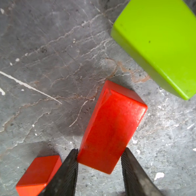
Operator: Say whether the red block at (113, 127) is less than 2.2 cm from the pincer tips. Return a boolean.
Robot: False
